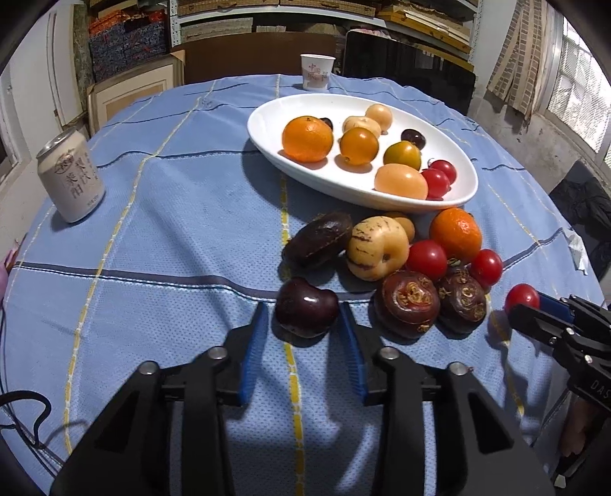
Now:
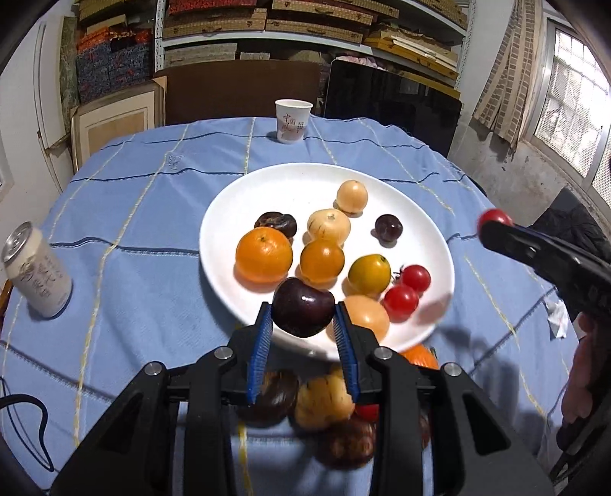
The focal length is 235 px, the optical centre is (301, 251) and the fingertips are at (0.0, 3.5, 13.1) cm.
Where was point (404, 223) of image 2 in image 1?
[427, 142]
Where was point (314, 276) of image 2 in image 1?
[354, 156]
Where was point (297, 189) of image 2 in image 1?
[328, 111]
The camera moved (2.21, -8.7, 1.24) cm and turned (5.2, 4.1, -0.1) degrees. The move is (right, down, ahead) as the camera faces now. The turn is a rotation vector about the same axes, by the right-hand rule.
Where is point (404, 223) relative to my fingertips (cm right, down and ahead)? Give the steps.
In image 1: (427, 142)
Lens distortion: too large to triangulate
Depth by eye ≈ 27.3 cm
Right of the camera ≈ 12.8 cm
Down from the camera ≈ -3.6 cm
From the fingertips = (right, down, depth) − fingertips = (12.8, -3.6, 27.3) − (0.0, 3.5, 13.1) = (12.8, -7.1, 14.2) cm
If I closed now, would that point be between the fingertips? no
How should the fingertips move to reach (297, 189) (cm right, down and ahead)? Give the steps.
In image 1: (328, 111)
Lens distortion: too large to triangulate
Depth by eye ≈ 29.3 cm
Right of the camera ≈ -0.5 cm
Down from the camera ≈ -8.0 cm
From the fingertips = (right, down, depth) − fingertips = (-0.5, -8.0, 29.3) − (0.0, 3.5, 13.1) = (-0.5, -11.5, 16.2) cm
If I closed now, would that point be between the fingertips? no
